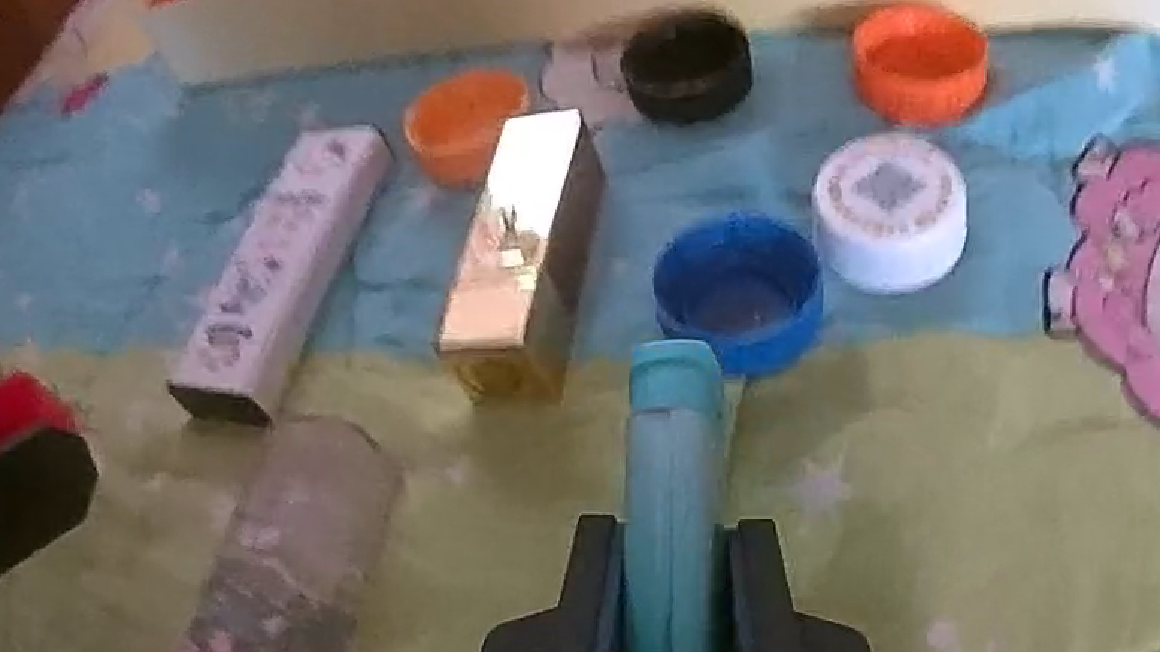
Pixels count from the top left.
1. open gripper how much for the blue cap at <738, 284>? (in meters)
0.030
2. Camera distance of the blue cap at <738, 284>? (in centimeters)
16.8
